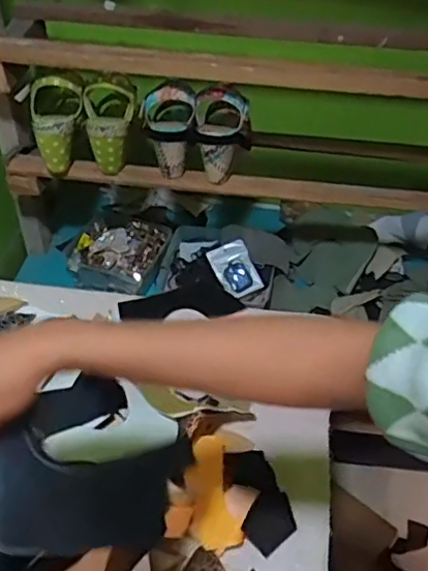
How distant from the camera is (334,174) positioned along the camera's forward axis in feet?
3.64

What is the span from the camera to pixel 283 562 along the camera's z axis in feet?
2.12

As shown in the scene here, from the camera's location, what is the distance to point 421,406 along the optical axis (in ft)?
1.13

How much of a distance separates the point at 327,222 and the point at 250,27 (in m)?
0.44

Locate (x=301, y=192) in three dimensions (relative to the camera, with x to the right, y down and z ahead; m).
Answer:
(0.140, -0.149, 0.950)

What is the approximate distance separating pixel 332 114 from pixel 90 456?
2.180ft

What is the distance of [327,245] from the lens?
1.14 m

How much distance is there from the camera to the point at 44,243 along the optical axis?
3.873ft

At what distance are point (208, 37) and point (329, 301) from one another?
19.82 inches

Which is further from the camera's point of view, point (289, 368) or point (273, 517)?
point (273, 517)

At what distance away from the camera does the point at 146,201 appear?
50.67 inches

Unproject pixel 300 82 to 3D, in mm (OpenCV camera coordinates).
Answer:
(121, -285, 827)

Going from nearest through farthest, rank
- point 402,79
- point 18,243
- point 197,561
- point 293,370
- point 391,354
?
point 391,354
point 293,370
point 197,561
point 402,79
point 18,243

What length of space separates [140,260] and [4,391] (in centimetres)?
71.2

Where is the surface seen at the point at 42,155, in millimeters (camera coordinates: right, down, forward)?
(-261, -199, 927)

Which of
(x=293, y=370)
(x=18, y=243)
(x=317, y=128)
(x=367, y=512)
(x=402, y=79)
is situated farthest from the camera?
(x=367, y=512)

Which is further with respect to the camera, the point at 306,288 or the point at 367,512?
the point at 367,512

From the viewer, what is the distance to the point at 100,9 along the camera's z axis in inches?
36.25

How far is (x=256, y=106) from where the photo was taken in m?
0.98

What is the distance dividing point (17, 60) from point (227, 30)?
1.029 feet

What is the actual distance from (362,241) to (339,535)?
70.9 centimetres

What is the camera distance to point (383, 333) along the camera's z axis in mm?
374

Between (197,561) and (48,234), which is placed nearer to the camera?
(197,561)
